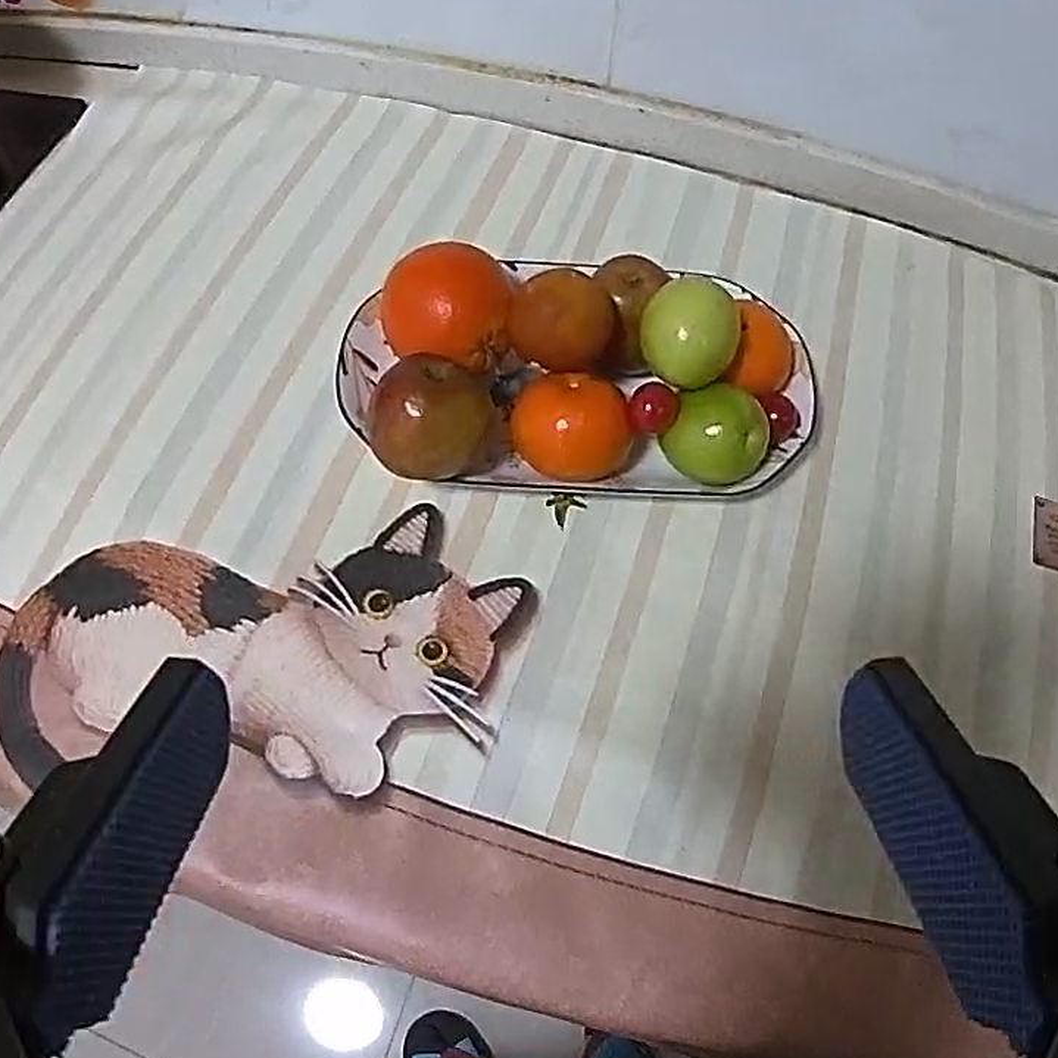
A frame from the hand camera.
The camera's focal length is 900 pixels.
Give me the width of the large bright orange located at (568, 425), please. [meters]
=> roughly 0.06 meters
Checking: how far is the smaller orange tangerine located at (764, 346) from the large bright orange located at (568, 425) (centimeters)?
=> roughly 12 centimeters
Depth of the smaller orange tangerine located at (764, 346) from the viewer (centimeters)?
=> roughly 49 centimeters
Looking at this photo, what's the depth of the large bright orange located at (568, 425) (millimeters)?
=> roughly 453 millimeters
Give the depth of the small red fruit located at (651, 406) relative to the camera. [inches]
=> roughly 18 inches
